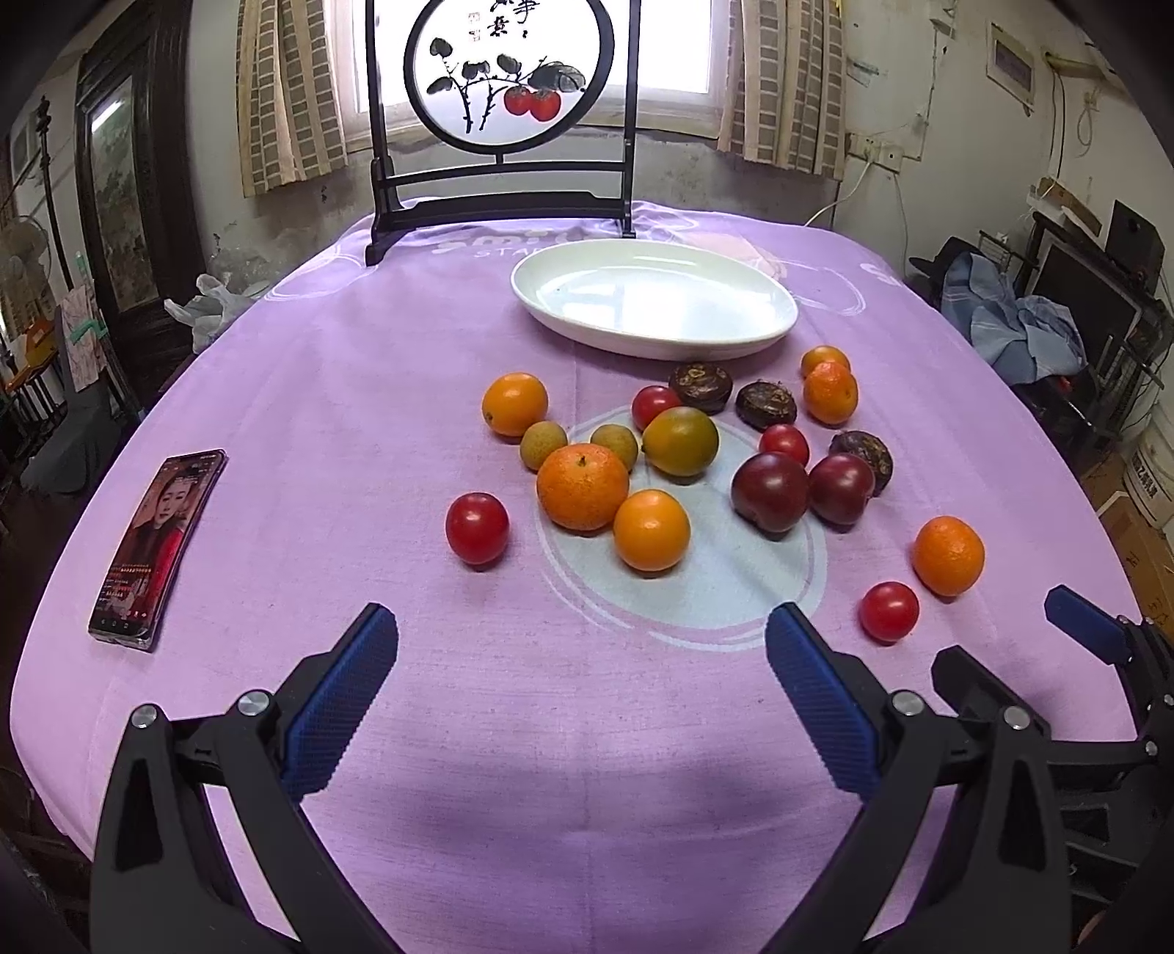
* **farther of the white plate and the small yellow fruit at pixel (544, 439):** The white plate.
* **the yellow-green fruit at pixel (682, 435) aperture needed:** 3.9 centimetres.
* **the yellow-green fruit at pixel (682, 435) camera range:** 23.1 centimetres.
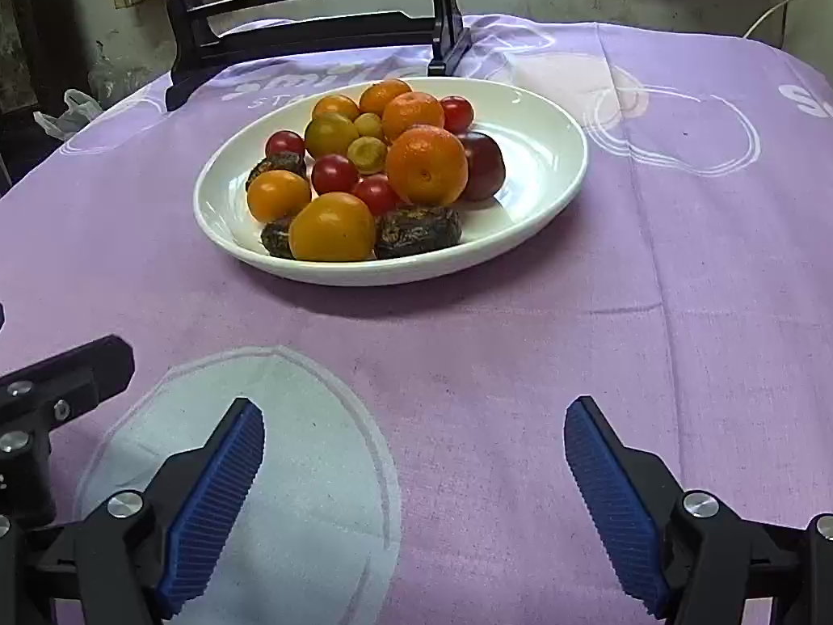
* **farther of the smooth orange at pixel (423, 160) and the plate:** The plate.
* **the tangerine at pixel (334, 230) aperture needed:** 4.3 centimetres.
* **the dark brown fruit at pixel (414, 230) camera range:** 23.6 centimetres.
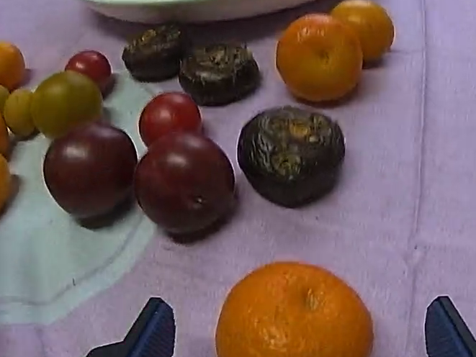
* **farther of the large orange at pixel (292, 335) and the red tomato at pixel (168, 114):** The red tomato.
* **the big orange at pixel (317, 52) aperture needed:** 4.3 centimetres.
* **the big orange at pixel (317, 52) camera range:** 20.6 centimetres.
